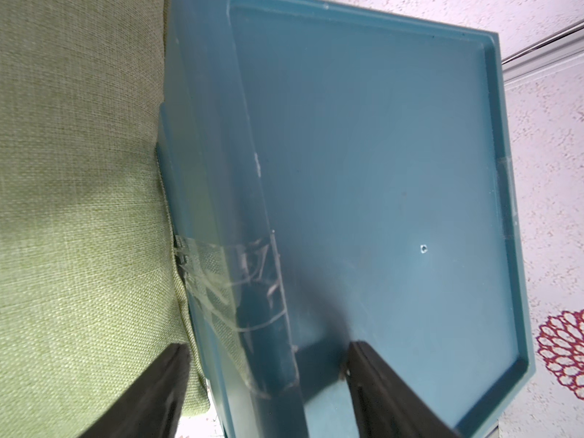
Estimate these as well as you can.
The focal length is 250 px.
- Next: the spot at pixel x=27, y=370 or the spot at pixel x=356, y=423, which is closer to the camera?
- the spot at pixel x=356, y=423
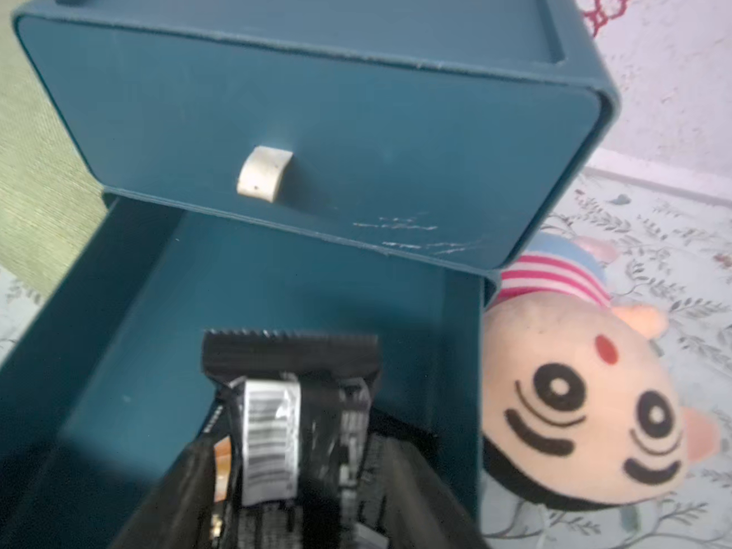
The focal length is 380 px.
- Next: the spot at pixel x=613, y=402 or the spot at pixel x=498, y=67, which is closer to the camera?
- the spot at pixel x=498, y=67
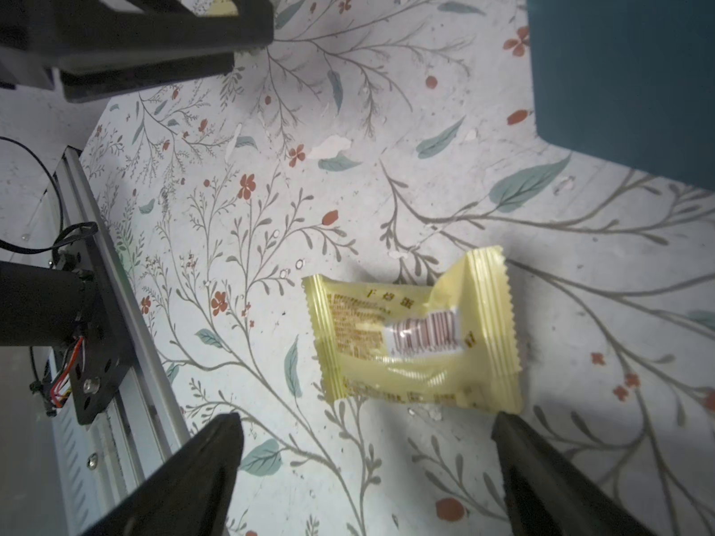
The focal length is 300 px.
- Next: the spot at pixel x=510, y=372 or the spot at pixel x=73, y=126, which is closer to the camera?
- the spot at pixel x=510, y=372
